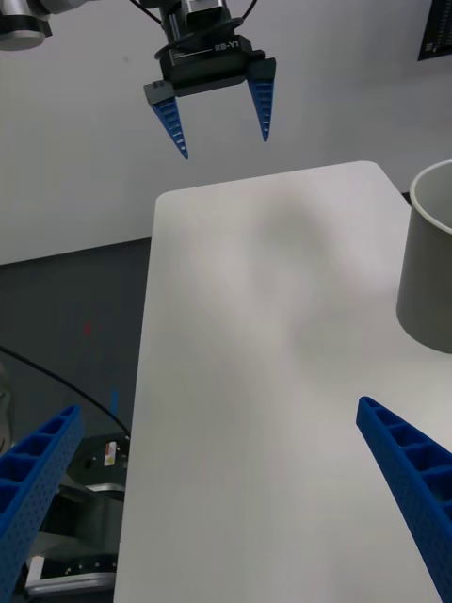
**Question:** What's the depth of the spot at x=271, y=437 in this frame? Use millimeters.
**Answer:** About 515 millimeters

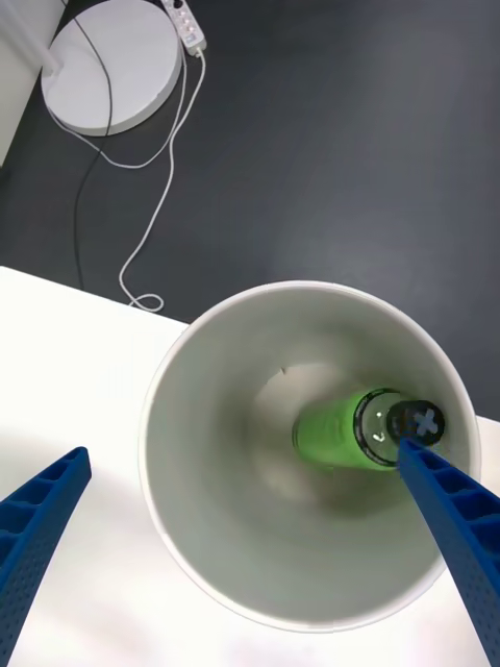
**Question:** What's the depth of the spot at x=151, y=252 in this frame? Use millimeters.
**Answer:** About 1384 millimeters

